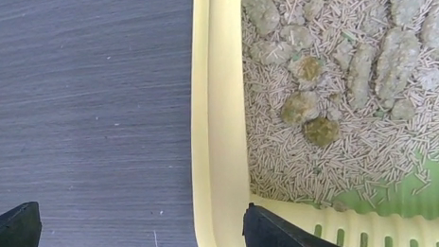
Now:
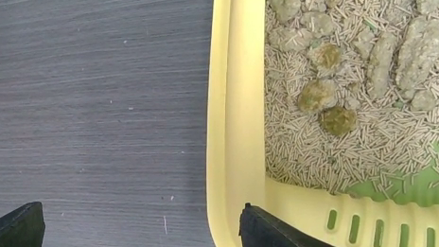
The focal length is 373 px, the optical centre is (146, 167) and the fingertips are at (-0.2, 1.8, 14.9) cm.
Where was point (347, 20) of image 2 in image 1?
[326, 32]
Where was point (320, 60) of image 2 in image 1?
[301, 72]
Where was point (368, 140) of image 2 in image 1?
[351, 150]
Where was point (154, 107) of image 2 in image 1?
[140, 122]
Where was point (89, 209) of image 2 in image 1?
[79, 226]
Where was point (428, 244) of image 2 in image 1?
out of view
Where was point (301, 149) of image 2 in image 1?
[286, 161]
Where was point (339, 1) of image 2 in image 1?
[316, 14]
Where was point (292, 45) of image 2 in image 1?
[273, 59]
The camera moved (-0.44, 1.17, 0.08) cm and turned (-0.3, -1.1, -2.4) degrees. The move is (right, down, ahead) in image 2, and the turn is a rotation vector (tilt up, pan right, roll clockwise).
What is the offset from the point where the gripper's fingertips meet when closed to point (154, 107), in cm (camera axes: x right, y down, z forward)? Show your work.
Same point in image 1: (140, 122)
Lens distortion: small
Without the rotation = (140, 122) rotated by (0.3, 1.1, 2.4) degrees = (149, 120)
Parallax in y = 120 - 107 = 13 px
Pixels from centre = 120 - 167 = -47 px
Depth = (focal length · move down - pixels from centre · move ahead) / parallax = (373 · 1.17 - (-47) · 0.08) / 13 = (436.41 - (-3.76)) / 13 = 440.17 / 13 = 33.9 cm
Right of the camera = (x - centre x) · depth / focal length = (154 - 146) · 33.9 / 373 = 0.7 cm
Down from the camera = (y - centre y) · depth / focal length = (107 - 167) · 33.9 / 373 = -5.5 cm
Offset = (right, down, depth) - fingertips = (0.7, -5.5, 33.9) - (-0.2, 1.8, 14.9) = (0.9, -7.3, 19.0) cm
If I closed now, would that point be between the fingertips? no
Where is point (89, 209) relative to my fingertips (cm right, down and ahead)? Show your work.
Same point in image 1: (79, 226)
Lens distortion: small
Without the rotation = (79, 226) rotated by (0.3, 1.1, 2.4) degrees = (84, 221)
Parallax in y = 221 - 209 = 12 px
Pixels from centre = 221 - 167 = 54 px
Depth = (focal length · move down - pixels from centre · move ahead) / parallax = (373 · 1.17 - 54 · 0.08) / 12 = (436.41 - 4.32) / 12 = 432.09 / 12 = 36.0 cm
Right of the camera = (x - centre x) · depth / focal length = (89 - 146) · 36.0 / 373 = -5.5 cm
Down from the camera = (y - centre y) · depth / focal length = (209 - 167) · 36.0 / 373 = 4.1 cm
Offset = (right, down, depth) - fingertips = (-5.5, 4.1, 36.0) - (-0.2, 1.8, 14.9) = (-5.3, 2.3, 21.1) cm
If I closed now, would that point be between the fingertips? no
